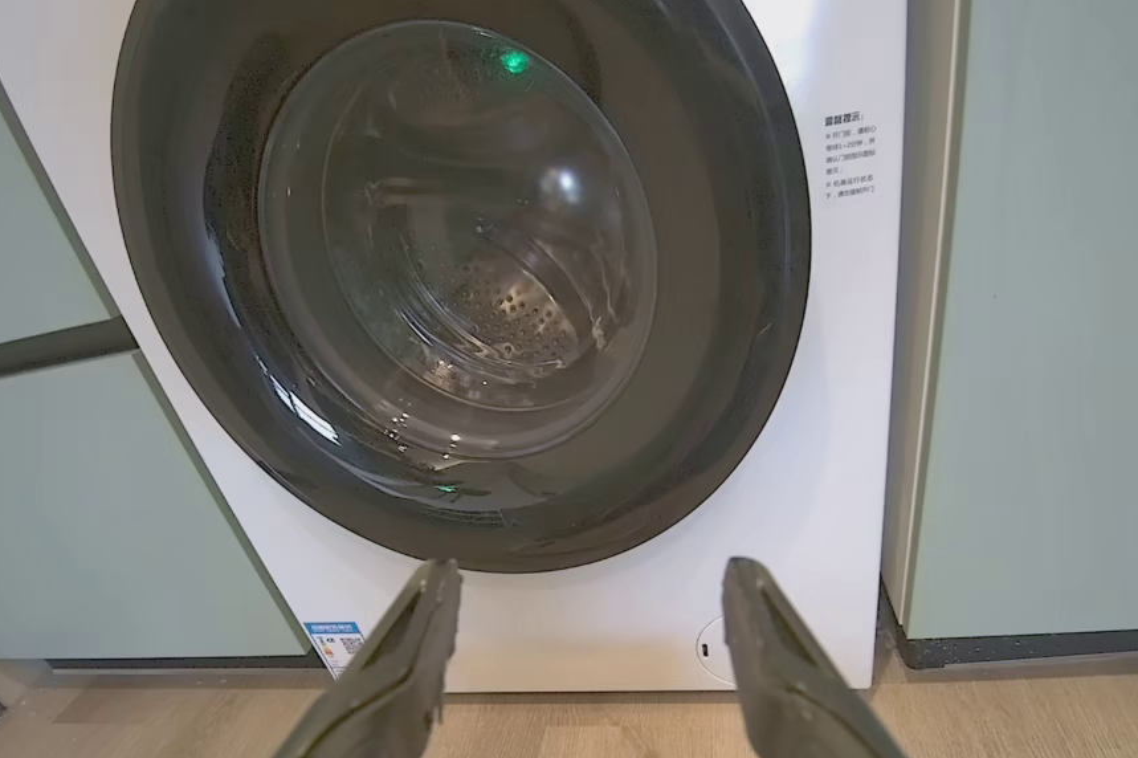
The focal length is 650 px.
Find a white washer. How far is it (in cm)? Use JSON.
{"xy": [643, 66], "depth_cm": 37.7}
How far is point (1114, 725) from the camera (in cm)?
60.1
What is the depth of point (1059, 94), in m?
0.39
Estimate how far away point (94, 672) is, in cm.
98.5
